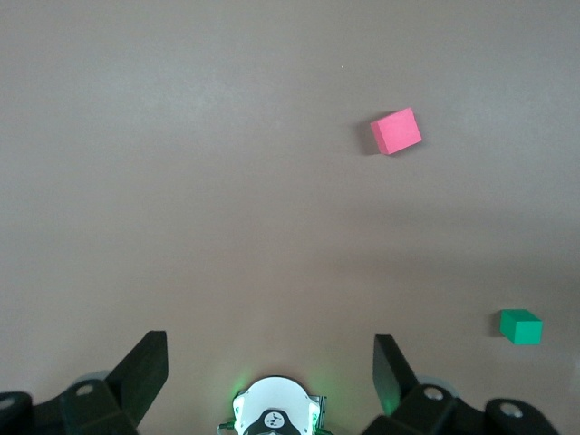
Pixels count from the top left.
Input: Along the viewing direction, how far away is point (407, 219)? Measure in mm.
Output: approx. 675 mm
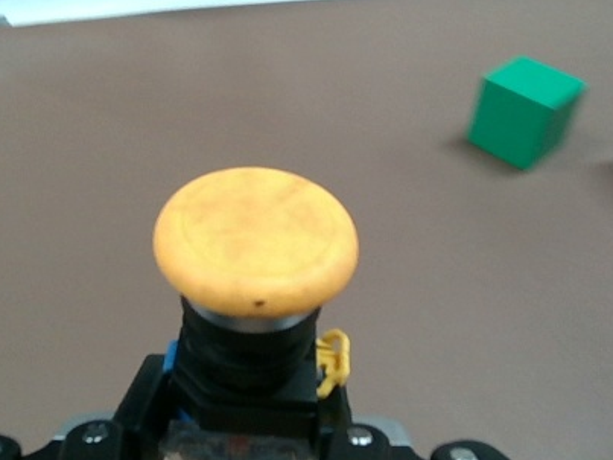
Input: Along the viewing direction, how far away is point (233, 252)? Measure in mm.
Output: approx. 105 mm
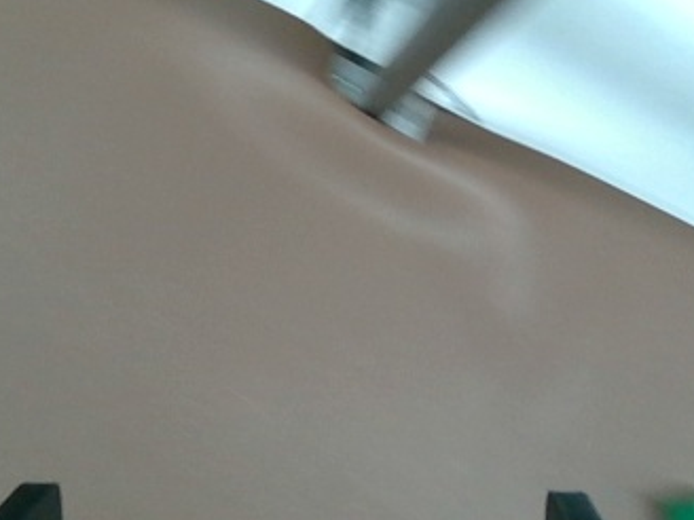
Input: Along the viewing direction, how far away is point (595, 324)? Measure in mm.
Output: approx. 719 mm
